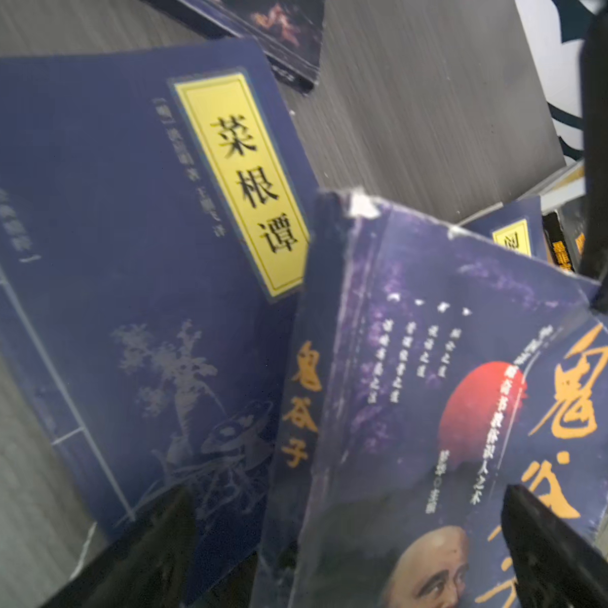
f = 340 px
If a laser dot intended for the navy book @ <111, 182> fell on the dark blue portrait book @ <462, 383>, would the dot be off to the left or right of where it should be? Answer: Right
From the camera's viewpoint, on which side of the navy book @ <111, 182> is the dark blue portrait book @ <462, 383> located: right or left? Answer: Right
